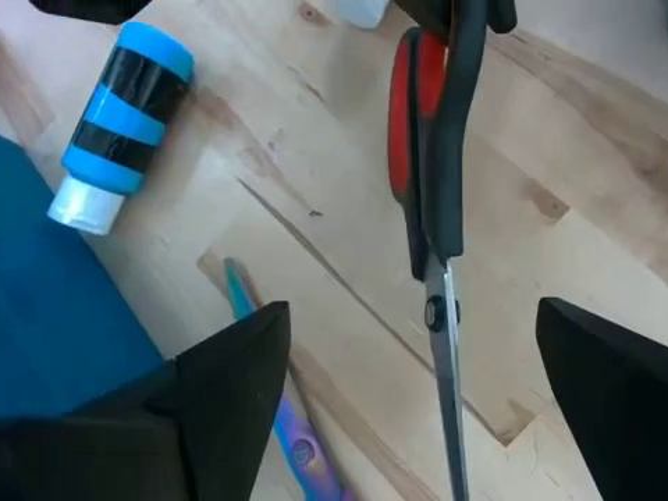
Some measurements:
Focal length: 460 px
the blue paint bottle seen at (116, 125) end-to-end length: 10 cm.
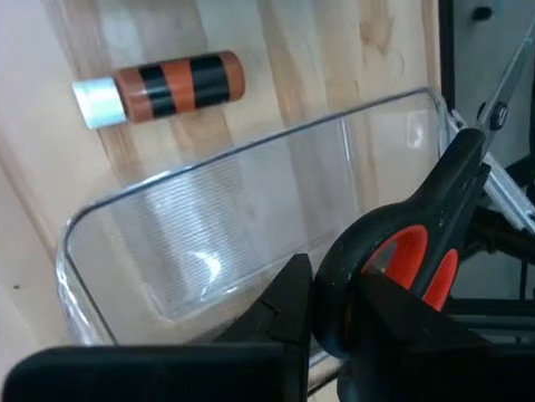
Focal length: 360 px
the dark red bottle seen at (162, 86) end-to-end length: 10 cm.
